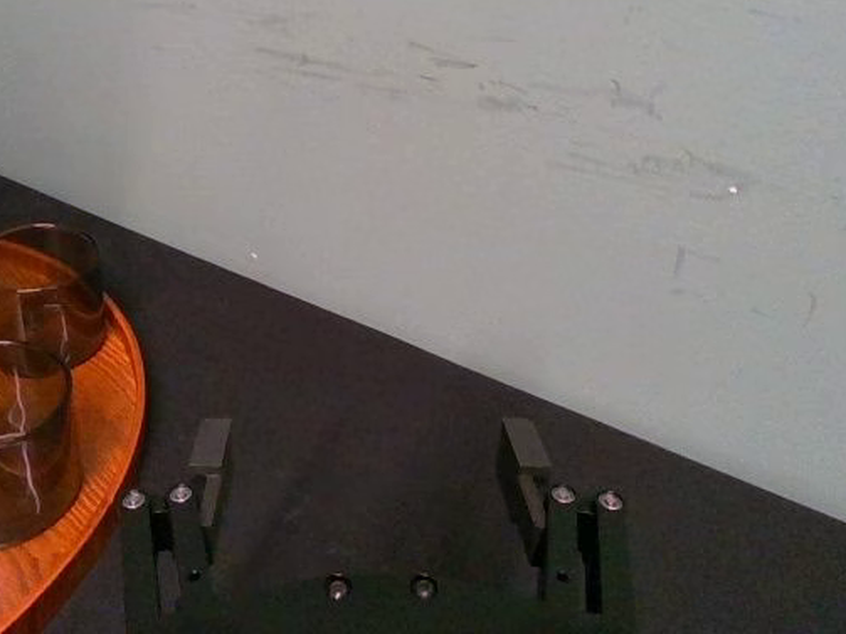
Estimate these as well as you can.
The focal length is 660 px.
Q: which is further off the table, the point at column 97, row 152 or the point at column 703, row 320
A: point at column 703, row 320
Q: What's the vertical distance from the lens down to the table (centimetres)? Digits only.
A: 26.5
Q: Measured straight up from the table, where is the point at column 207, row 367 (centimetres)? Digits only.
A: 0.0
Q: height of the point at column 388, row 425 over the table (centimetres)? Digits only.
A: 0.0
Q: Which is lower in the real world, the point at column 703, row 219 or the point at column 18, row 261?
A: point at column 18, row 261
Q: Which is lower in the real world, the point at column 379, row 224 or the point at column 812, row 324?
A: point at column 379, row 224
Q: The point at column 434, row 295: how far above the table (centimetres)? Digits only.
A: 3.6
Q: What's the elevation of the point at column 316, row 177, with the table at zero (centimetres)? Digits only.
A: 8.8
